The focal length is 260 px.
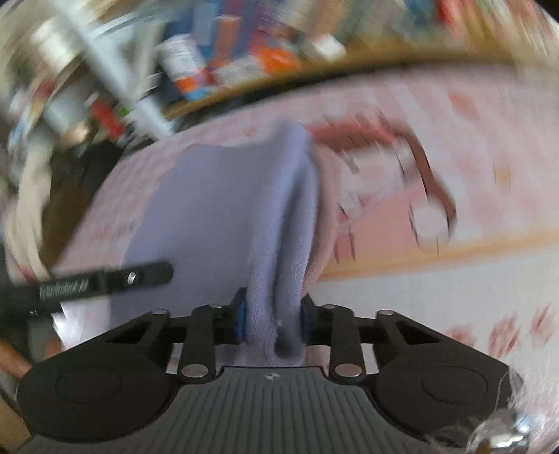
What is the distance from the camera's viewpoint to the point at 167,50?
376 millimetres

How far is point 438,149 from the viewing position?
0.720ft

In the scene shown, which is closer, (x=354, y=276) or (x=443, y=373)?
(x=443, y=373)

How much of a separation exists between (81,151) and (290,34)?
24.55 inches

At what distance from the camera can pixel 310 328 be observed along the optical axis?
0.09 m

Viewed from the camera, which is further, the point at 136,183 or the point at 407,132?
the point at 136,183

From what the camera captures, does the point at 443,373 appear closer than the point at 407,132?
Yes

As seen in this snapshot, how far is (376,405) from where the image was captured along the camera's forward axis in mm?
43

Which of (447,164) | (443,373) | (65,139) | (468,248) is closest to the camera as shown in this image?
(443,373)

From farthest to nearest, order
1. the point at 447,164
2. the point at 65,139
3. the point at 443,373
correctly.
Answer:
the point at 65,139, the point at 447,164, the point at 443,373

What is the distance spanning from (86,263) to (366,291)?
0.43 metres

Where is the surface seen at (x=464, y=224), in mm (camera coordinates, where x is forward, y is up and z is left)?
(169, 7, -157)

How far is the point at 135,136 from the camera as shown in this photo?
2.024 feet

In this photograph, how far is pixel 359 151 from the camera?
0.855 feet

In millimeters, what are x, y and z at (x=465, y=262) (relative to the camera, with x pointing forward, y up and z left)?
(153, -21, -144)

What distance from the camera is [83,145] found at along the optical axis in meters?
0.60

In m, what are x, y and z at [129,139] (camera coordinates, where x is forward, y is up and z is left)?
(0.641, 0.268, 0.403)

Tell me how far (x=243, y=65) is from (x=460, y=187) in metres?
0.40

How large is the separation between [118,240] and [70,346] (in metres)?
0.18

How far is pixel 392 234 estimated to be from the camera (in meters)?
0.19

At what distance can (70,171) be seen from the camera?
50.2 cm

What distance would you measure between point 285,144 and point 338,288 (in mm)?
115

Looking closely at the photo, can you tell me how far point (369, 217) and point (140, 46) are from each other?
19.49 inches
